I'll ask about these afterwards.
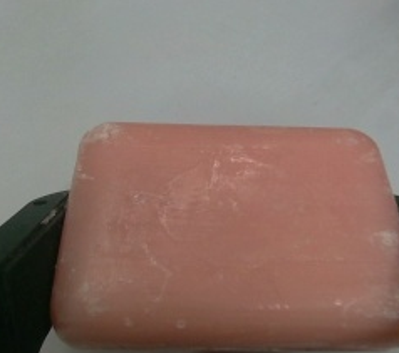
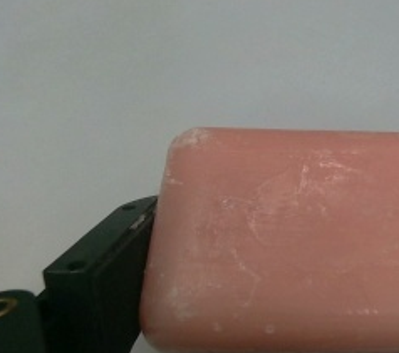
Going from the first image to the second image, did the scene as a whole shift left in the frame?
No

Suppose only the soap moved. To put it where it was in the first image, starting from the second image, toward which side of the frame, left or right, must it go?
Left

